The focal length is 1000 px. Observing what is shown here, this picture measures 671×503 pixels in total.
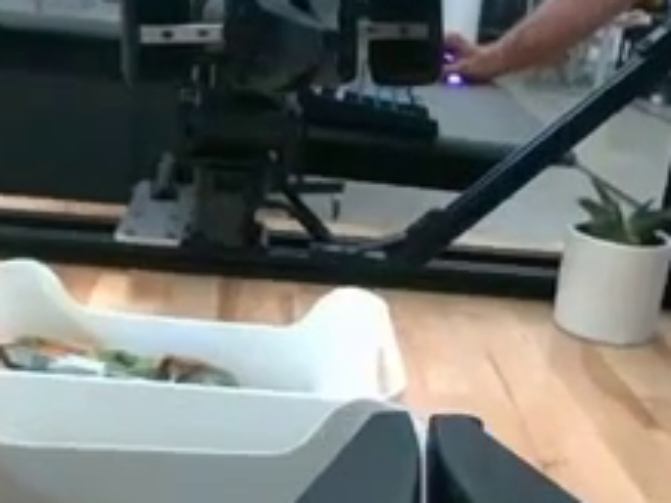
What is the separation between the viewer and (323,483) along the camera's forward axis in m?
0.09

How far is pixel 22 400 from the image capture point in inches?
14.43

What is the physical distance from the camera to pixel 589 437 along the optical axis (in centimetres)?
52.7

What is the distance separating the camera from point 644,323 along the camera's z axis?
0.66 m

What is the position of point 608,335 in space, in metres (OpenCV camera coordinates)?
(0.178, 0.056, 0.650)

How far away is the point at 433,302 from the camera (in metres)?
0.70

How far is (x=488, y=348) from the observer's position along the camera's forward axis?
0.63m

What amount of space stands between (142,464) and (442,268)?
0.39 meters

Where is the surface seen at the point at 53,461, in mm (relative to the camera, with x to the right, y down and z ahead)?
(-102, 76, 358)

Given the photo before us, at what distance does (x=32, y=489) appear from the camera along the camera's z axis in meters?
0.35

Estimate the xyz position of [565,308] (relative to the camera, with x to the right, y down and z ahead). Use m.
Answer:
(0.153, 0.038, 0.663)

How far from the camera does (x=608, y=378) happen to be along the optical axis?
60.0 centimetres

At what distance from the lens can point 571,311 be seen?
0.66 metres
